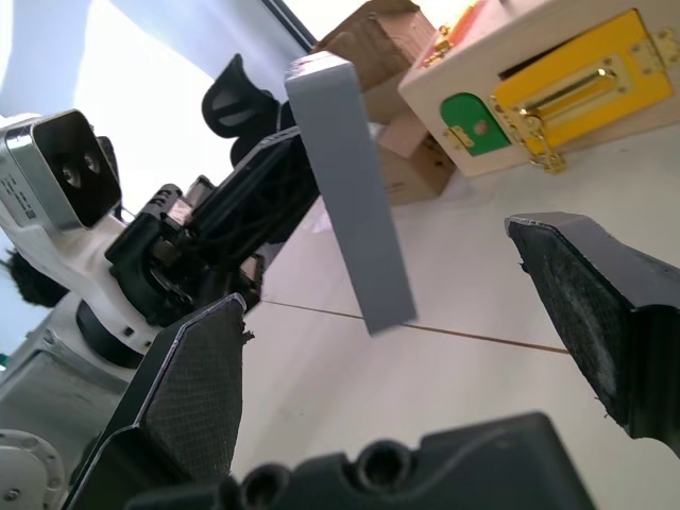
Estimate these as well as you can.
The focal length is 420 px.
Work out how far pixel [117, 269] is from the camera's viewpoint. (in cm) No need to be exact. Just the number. 16
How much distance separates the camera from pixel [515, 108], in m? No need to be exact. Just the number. 0.36
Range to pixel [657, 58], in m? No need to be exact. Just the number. 0.28
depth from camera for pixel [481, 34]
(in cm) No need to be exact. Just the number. 35
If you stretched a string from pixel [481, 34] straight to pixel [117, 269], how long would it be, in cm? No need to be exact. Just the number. 34
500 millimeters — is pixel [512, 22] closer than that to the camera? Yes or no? yes
